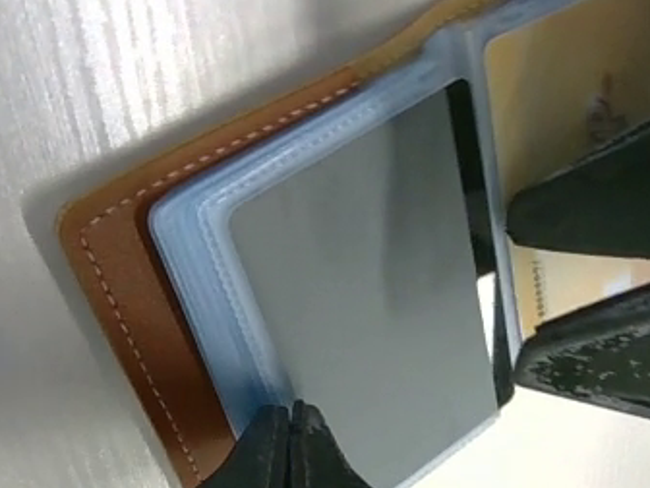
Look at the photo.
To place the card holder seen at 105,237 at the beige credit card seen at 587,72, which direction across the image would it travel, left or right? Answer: right
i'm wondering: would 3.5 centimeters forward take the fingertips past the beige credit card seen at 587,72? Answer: nope
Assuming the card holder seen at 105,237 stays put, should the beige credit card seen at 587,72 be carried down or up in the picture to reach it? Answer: down
